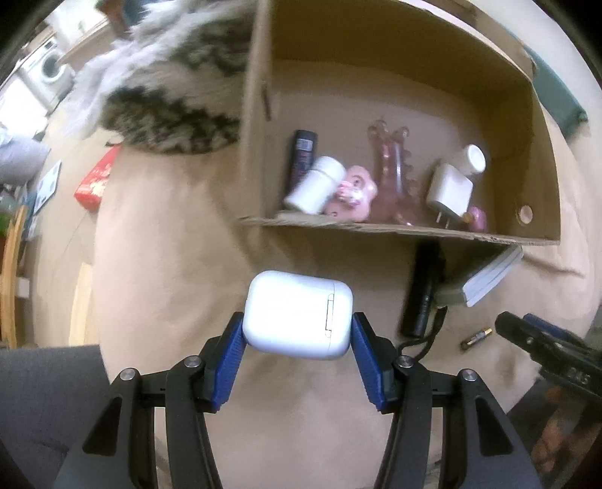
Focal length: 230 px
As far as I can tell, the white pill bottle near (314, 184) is 15.7 centimeters from the camera.
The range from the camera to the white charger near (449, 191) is 17.2 centimeters.
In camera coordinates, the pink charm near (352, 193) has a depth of 17.3 centimeters.
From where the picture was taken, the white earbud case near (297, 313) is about 10.4 centimeters away.
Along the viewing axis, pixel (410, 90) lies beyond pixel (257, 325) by 8.3 centimeters.
